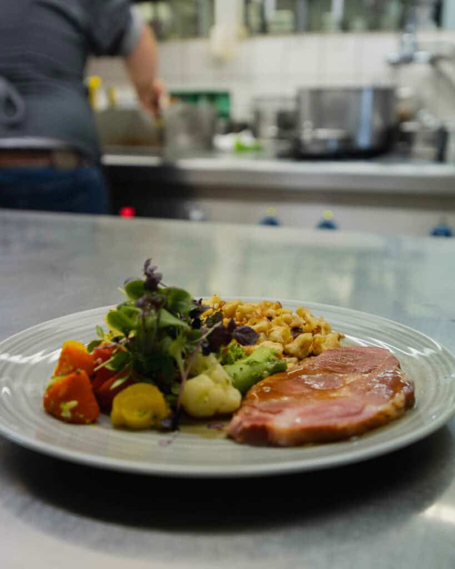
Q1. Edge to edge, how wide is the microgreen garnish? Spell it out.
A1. nine centimetres

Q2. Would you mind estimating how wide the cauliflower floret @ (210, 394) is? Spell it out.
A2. three centimetres

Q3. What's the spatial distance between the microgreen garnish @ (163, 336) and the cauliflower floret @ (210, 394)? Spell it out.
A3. five centimetres

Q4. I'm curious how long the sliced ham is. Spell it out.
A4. eleven centimetres

